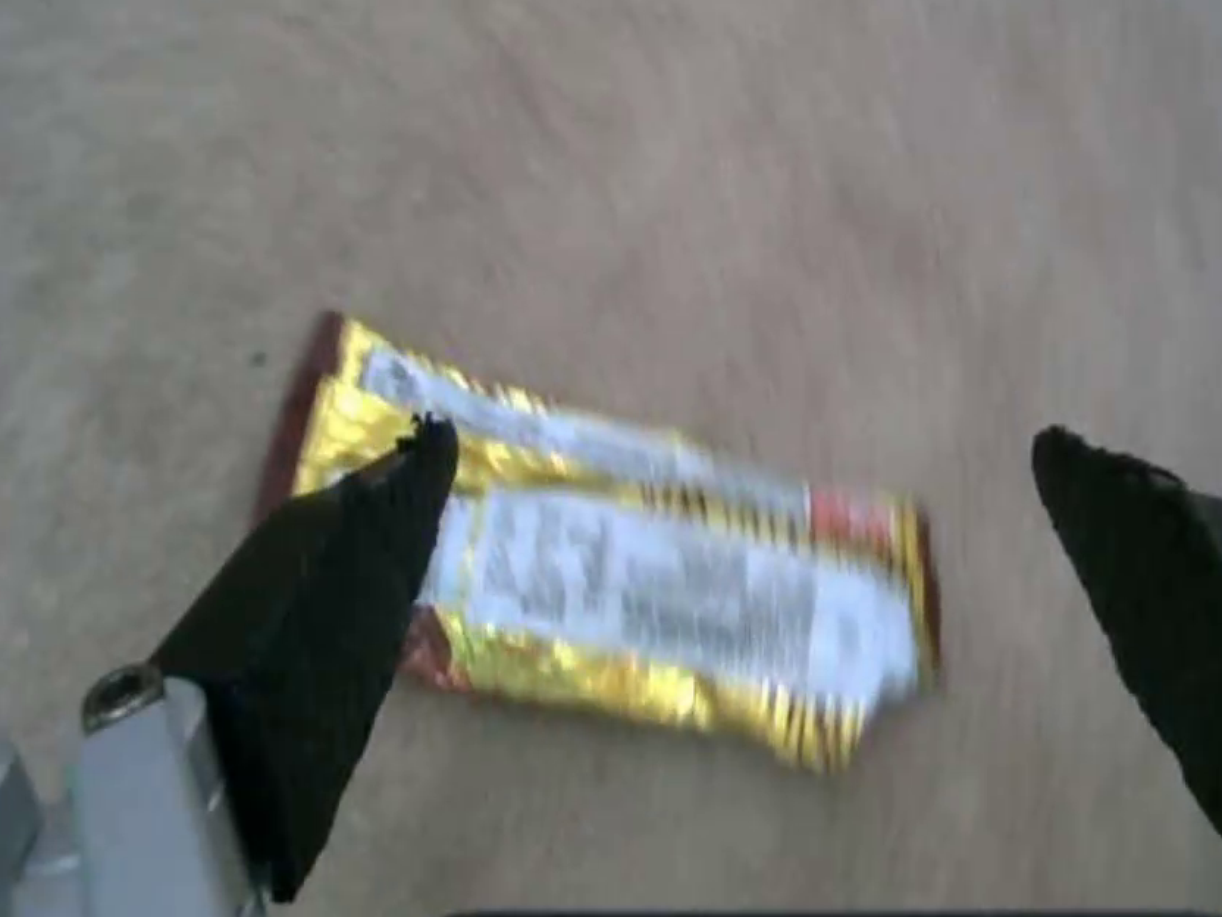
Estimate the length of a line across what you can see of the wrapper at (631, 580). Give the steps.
True span ≈ 21.2 cm
Edge pixels: (272, 463), (929, 677)
Apparent span = √((929 − 272)² + (677 − 463)²) = 691 px
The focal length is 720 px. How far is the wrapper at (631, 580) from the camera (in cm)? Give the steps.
Distance from the camera = focal length × true span ÷ apparent span = 720 × 21.2 ÷ 691 = 22.1 cm
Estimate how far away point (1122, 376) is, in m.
0.329
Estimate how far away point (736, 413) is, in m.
0.259
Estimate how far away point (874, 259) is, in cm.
30.4
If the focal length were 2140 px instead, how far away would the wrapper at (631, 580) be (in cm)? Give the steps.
Distance from the camera = focal length × true span ÷ apparent span = 2140 × 21.2 ÷ 691 = 65.7 cm
